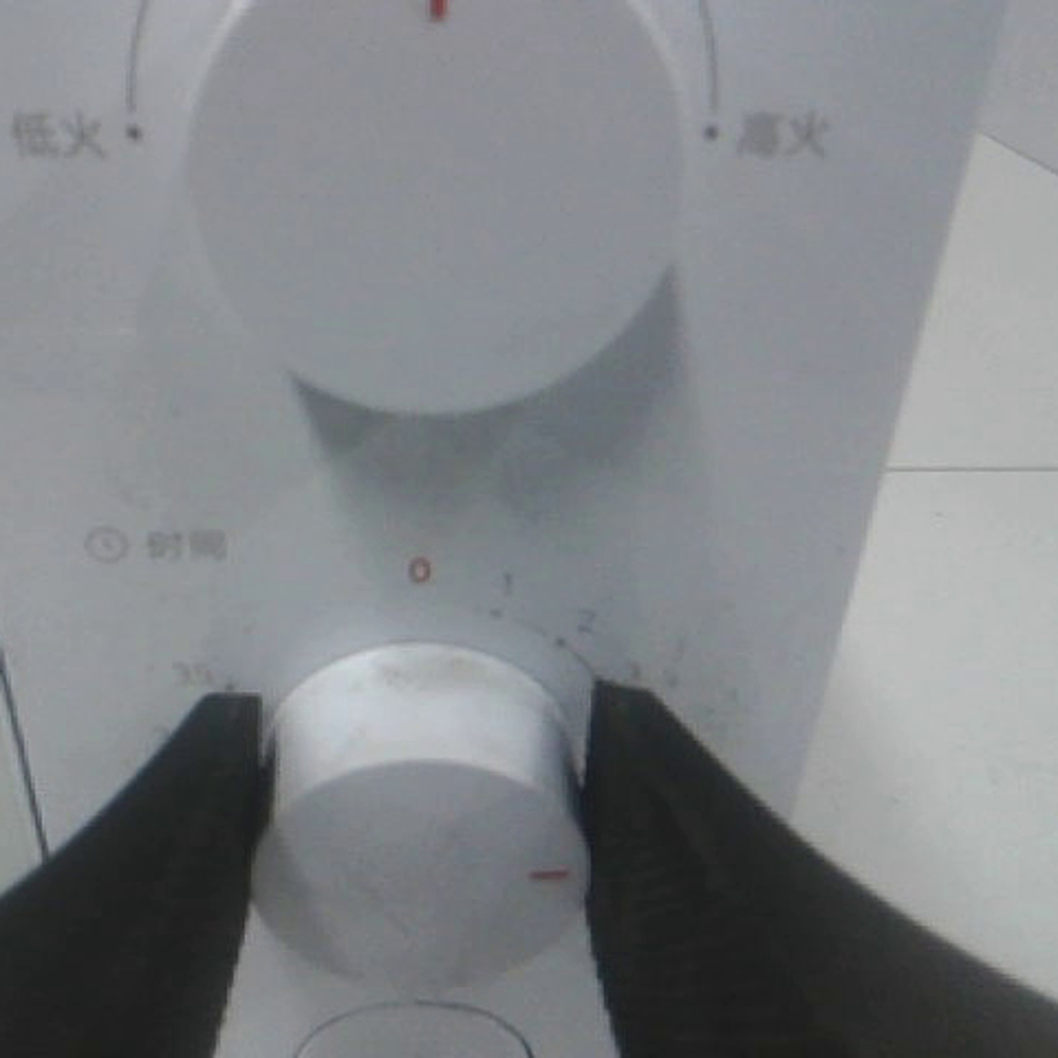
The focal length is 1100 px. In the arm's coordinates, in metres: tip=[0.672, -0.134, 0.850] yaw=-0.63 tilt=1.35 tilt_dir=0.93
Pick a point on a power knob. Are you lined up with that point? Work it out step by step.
Power knob: pixel (433, 199)
Going straight down, the gripper lands at: (421, 772)
Offset right in the image ~ -0.002 m
Offset up in the image ~ -0.005 m, ignoring height (the point only appears above the landing spot because of the viewpoint)
Image right, in the arm's axes = (cos(yaw), sin(yaw)) = (cos(-0.63), sin(-0.63)) = (0.808, -0.589)
Image up, in the arm's axes = (-sin(yaw), cos(yaw)) = (0.589, 0.808)
Move = offset right * image right + offset up * image up = -0.002 * (0.808, -0.589) + (-0.005) * (0.589, 0.808) = (-0.005, -0.003) m
Target = tip + move = (0.672, -0.134) + (-0.005, -0.003) = (0.667, -0.137) m
Distance to move = sqrt((-0.005)**2 + (-0.003)**2) = 0.006 m
Lined up (within 0.02 m)? 0.006 < 0.02, so yes
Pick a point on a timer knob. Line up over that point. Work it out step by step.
Timer knob: pixel (419, 816)
Going straight down, the gripper lands at: (421, 772)
Offset right in the image ~ -0.001 m
Offset up in the image ~ -0.009 m
Image right, in the arm's axes = (cos(yaw), sin(yaw)) = (cos(-0.63), sin(-0.63)) = (0.808, -0.589)
Image up, in the arm's axes = (-sin(yaw), cos(yaw)) = (0.589, 0.808)
Move = offset right * image right + offset up * image up = -0.001 * (0.808, -0.589) + (-0.009) * (0.589, 0.808) = (-0.006, -0.007) m
Target = tip + move = (0.672, -0.134) + (-0.006, -0.007) = (0.666, -0.141) m
Distance to move = sqrt((-0.006)**2 + (-0.007)**2) = 0.009 m
Already lined up (within 0.02 m)? 0.009 < 0.02, so yes
